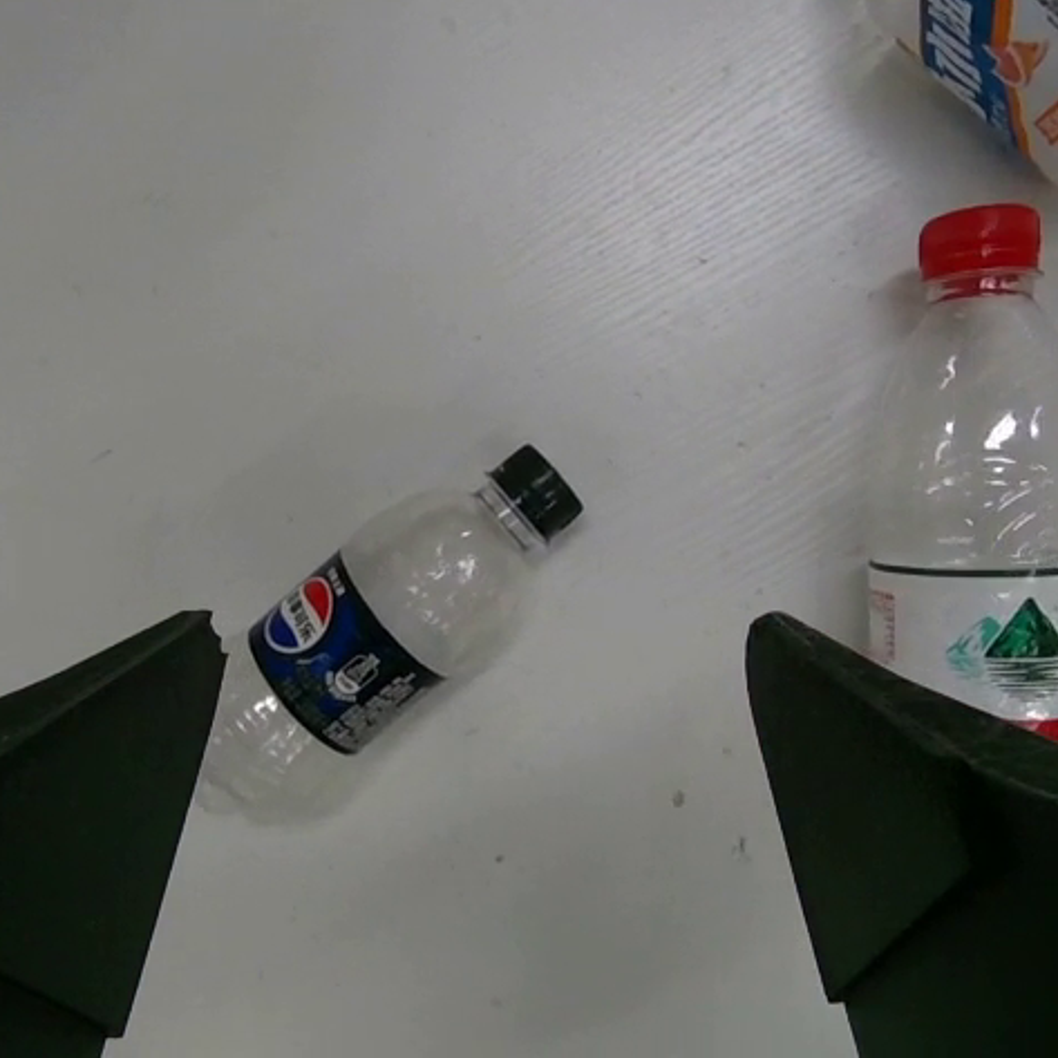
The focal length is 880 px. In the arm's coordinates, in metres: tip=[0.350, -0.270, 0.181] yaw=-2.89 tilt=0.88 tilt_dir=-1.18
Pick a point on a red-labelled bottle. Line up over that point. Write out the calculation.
Red-labelled bottle: at (989, 522)
Going straight down, the gripper lands at: (575, 570)
Gap right in the image ≈ 0.120 m
Gap up in the image ≈ 0.016 m
Image right, in the arm's axes = (cos(yaw), sin(yaw)) = (cos(-2.89), sin(-2.89)) = (-0.969, -0.249)
Image up, in the arm's axes = (-sin(yaw), cos(yaw)) = (0.249, -0.969)
Move = gap right · image right + gap up · image up = 0.120 · (-0.969, -0.249) + 0.016 · (0.249, -0.969) = (-0.112, -0.045) m
Target = tip + move = (0.350, -0.270) + (-0.112, -0.045) = (0.238, -0.315) m
Length of the move = √((-0.112)² + (-0.045)²) = 0.121 m
Already lined up (within 0.02 m)? 0.121 ≥ 0.02, so no
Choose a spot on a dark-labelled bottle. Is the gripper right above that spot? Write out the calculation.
Dark-labelled bottle: at (385, 634)
Going straight down, the gripper lands at: (575, 570)
Gap right in the image ≈ -0.053 m
Gap up in the image ≈ -0.016 m
Image right, in the arm's axes = (cos(yaw), sin(yaw)) = (cos(-2.89), sin(-2.89)) = (-0.969, -0.249)
Image up, in the arm's axes = (-sin(yaw), cos(yaw)) = (0.249, -0.969)
Move = gap right · image right + gap up · image up = -0.053 · (-0.969, -0.249) + (-0.016) · (0.249, -0.969) = (0.047, 0.029) m
Target = tip + move = (0.350, -0.270) + (0.047, 0.029) = (0.397, -0.241) m
Length of the move = √(0.047² + 0.029²) = 0.055 m
Lined up (within 0.02 m)? 0.055 ≥ 0.02, so no
